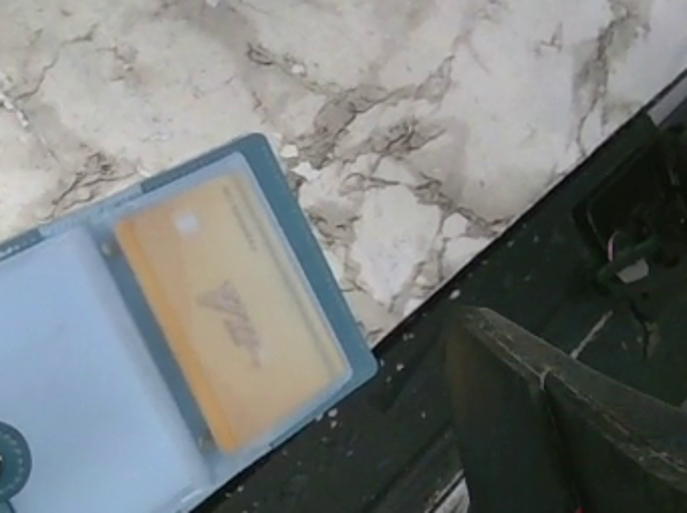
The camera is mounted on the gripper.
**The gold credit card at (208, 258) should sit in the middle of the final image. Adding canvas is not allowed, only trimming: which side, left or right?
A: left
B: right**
B

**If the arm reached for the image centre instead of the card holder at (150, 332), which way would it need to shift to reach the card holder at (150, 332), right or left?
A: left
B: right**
A

